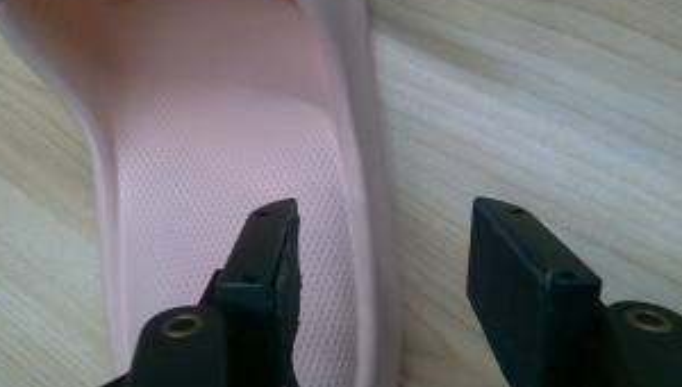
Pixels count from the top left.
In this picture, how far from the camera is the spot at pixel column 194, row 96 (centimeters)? 16 cm
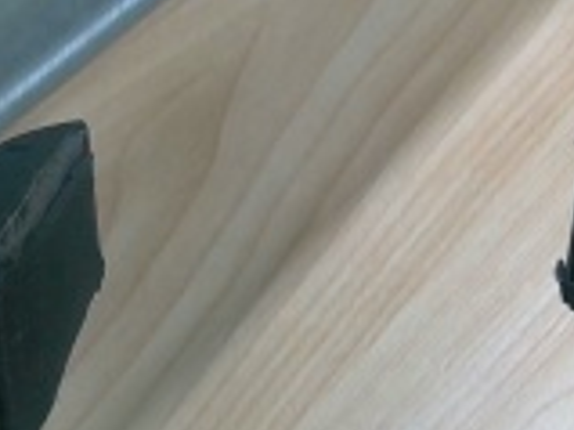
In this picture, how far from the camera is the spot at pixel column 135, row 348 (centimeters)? 20 cm
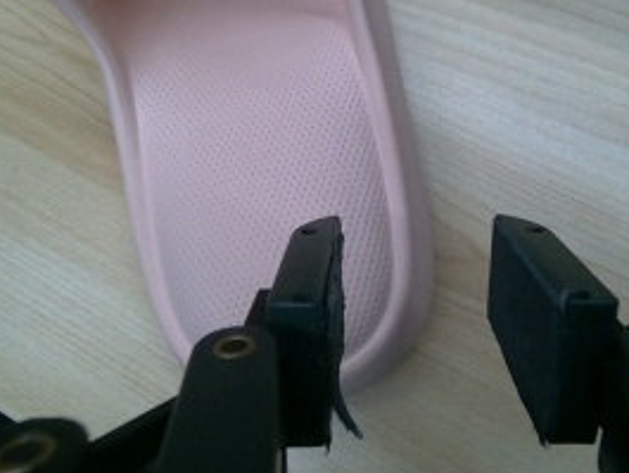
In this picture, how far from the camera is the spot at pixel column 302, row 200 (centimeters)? 14 cm
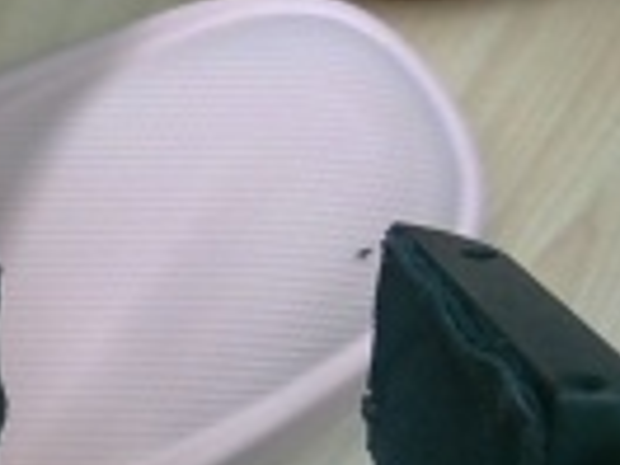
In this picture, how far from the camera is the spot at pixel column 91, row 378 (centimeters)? 19 cm
